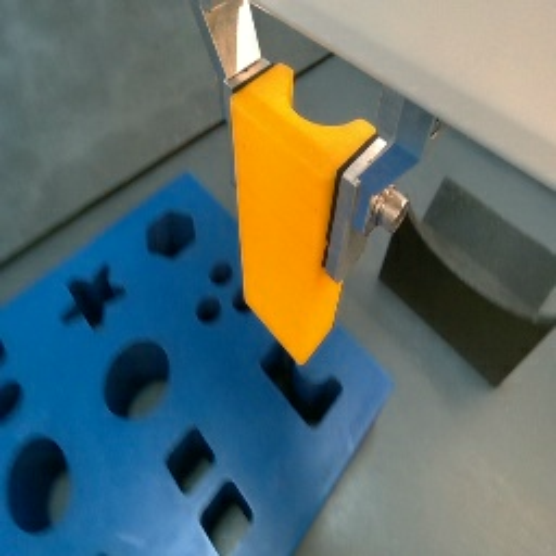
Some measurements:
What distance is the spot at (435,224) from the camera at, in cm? ~34.6 centimetres
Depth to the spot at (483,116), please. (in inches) ~2.6 inches
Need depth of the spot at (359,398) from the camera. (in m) ~0.219 metres
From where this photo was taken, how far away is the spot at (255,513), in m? ~0.187 metres
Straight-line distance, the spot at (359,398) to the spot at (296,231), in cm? ~12.3 centimetres
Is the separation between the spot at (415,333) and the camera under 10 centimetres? nope
